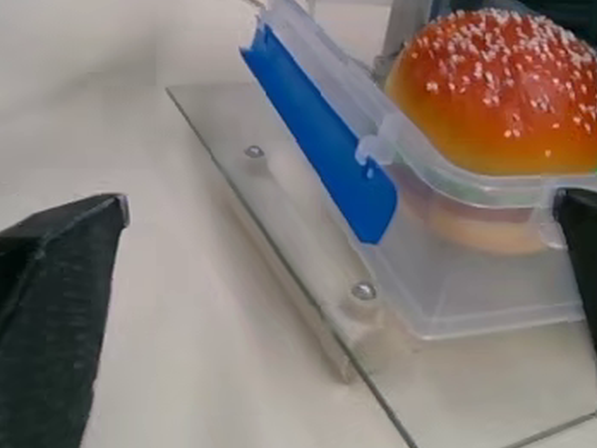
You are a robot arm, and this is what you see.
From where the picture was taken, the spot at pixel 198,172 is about 13.6 in away.
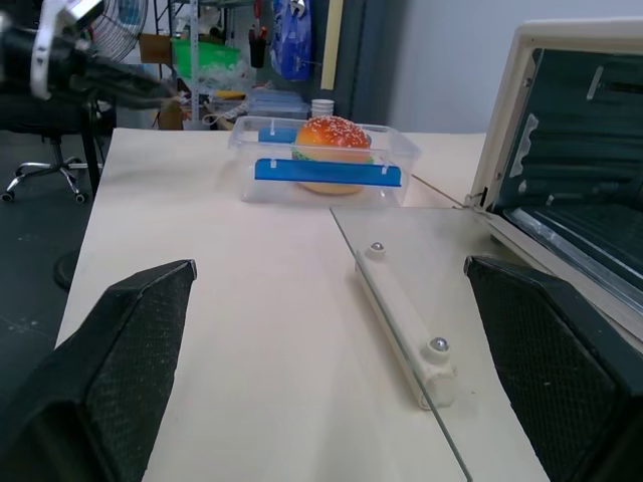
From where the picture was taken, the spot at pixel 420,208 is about 17.6 in away.
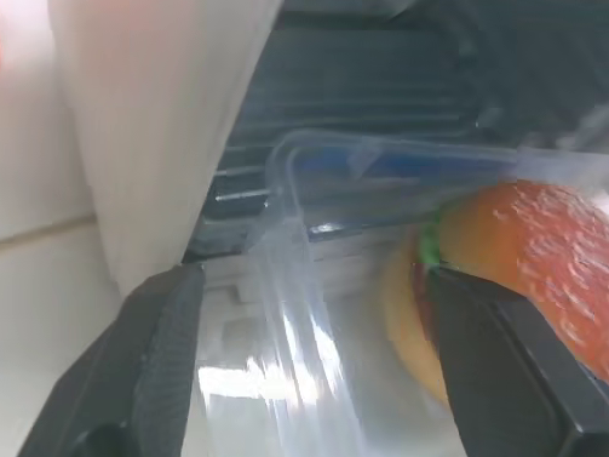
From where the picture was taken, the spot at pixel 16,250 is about 7.6 in away.
